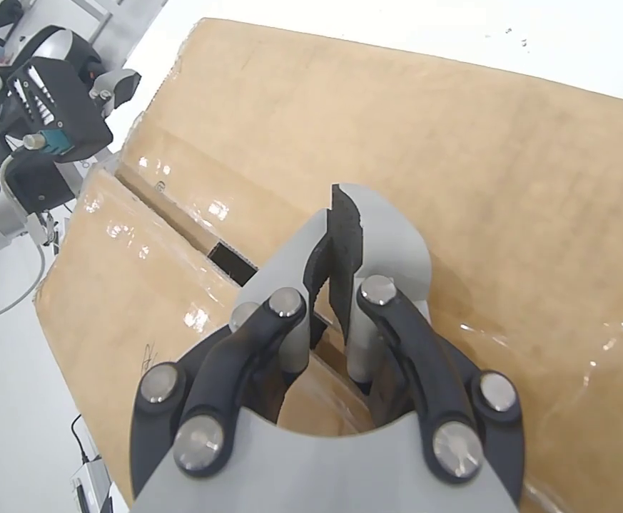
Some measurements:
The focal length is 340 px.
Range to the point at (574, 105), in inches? 4 inches
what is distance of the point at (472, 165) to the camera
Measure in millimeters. 114 millimeters
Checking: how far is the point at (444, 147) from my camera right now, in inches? 5 inches
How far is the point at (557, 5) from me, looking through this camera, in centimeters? 24 centimeters
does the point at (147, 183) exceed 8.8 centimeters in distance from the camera yes
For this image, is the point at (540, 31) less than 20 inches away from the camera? yes
